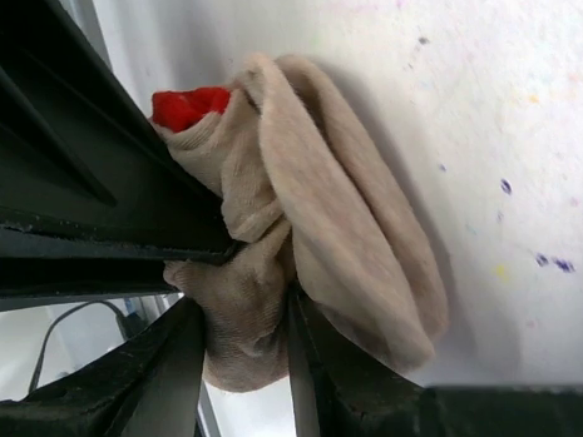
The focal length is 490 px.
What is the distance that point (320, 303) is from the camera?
0.405ft

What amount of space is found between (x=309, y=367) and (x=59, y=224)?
54 millimetres

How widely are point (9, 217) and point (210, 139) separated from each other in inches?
1.92

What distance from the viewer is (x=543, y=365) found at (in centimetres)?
9.9

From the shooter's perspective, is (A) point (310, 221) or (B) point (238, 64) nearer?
(A) point (310, 221)

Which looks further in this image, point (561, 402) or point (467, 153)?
point (467, 153)

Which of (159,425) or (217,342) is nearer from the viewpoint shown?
(159,425)

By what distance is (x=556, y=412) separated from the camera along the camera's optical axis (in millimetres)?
33

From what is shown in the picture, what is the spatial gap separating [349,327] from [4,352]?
1060 millimetres

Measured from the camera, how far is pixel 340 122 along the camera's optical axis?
109 mm

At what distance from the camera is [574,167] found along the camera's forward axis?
82 mm

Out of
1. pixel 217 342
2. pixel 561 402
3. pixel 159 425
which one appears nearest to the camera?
pixel 561 402

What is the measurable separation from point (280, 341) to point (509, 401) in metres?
0.113

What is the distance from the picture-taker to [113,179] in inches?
4.28

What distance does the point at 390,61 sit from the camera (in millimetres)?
101

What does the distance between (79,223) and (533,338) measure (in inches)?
3.67

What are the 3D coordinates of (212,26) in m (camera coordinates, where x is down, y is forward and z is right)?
(-0.055, 0.142, -0.023)

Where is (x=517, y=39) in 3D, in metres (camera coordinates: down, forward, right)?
(-0.028, 0.081, 0.036)

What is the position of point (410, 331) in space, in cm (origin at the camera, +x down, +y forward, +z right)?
(2.4, 10.7, 2.5)

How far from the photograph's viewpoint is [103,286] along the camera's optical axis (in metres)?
0.126

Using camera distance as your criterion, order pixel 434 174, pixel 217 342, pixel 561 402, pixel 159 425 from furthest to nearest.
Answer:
pixel 217 342 > pixel 434 174 > pixel 159 425 > pixel 561 402

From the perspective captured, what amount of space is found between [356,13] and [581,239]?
6.0 centimetres

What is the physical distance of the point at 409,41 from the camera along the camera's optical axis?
0.315 ft
